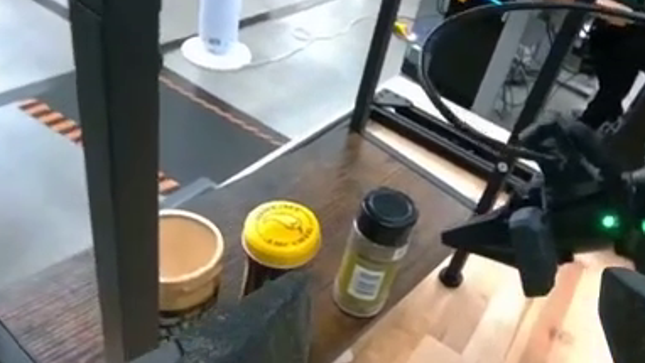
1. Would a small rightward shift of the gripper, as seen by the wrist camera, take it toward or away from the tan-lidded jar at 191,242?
away from
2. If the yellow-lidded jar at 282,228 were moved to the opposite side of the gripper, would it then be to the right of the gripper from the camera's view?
yes
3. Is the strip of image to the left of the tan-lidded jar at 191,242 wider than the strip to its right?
no
